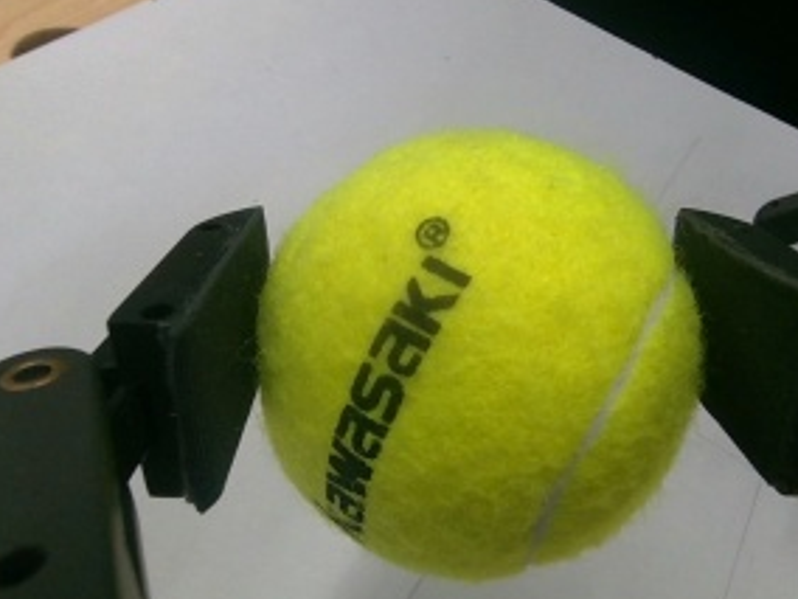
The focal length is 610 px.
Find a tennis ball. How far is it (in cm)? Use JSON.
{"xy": [481, 347], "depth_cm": 6.1}
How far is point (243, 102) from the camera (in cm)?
31.2
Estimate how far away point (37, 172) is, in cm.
26.4
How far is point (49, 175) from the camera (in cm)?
26.4
